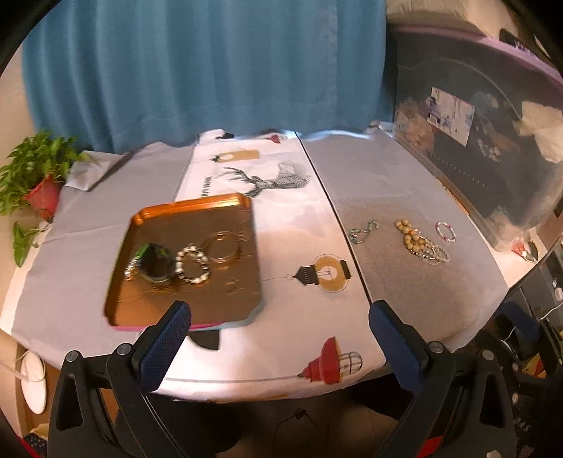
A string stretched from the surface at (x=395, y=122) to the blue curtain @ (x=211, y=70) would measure 64.7 centimetres.
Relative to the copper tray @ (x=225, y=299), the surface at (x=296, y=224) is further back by 9.3 centimetres.
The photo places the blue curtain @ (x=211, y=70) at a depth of 47.7 centimetres.
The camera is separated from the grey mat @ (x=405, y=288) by 28.0 centimetres.
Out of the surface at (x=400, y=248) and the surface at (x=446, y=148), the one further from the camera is the surface at (x=446, y=148).
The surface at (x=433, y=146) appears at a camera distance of 46.4 centimetres.
